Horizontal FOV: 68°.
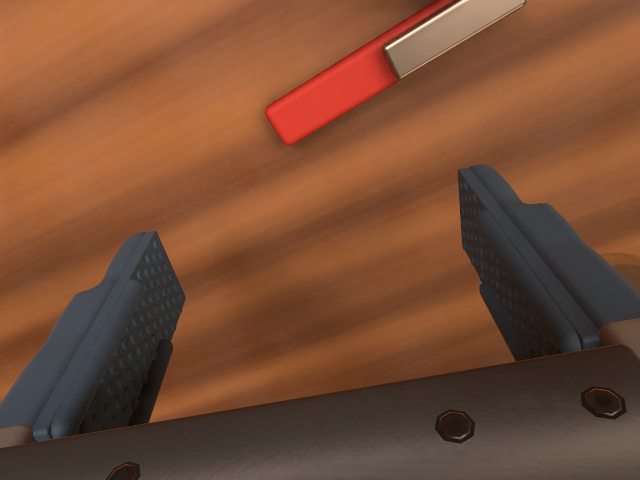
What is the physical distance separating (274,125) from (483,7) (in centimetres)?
8.5

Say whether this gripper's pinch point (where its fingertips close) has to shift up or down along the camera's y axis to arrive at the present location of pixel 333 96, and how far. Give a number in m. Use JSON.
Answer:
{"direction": "up", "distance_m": 0.054}

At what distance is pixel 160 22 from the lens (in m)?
0.174

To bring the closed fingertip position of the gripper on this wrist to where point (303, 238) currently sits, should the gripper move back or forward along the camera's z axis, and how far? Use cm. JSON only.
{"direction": "forward", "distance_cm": 6.8}

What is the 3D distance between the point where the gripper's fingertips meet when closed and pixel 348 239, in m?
0.071

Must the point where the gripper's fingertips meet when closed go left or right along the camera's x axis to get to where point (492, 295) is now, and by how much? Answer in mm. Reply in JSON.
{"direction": "right", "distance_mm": 48}

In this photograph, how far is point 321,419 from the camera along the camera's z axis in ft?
0.207

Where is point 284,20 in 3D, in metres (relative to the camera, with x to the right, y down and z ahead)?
(-0.013, -0.081, 0.175)

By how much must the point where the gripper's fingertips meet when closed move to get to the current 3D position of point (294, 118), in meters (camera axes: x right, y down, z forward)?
(-0.007, -0.047, 0.031)

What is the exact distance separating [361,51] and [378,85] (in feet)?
0.045

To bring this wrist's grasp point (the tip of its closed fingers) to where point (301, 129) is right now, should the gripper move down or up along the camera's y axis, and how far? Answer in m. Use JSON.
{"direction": "up", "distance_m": 0.043}

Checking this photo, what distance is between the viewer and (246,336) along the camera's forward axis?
251 mm

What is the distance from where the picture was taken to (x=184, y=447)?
0.064 m

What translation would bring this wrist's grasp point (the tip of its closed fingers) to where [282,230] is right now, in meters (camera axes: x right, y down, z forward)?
(-0.015, -0.004, 0.066)

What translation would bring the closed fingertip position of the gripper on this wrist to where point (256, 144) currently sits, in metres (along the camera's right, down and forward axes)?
(-0.024, -0.039, 0.045)

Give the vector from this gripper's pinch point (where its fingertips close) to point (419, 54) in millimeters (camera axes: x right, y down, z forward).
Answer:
(38, -65, 15)

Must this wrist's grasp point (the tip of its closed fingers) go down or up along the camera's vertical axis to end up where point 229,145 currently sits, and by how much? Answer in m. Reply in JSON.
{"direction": "up", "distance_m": 0.039}

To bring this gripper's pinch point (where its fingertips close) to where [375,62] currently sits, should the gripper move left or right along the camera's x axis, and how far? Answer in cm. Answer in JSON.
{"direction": "right", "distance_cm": 2.3}

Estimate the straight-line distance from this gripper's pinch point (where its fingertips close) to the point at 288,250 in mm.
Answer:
73

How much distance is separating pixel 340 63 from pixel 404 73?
0.024m
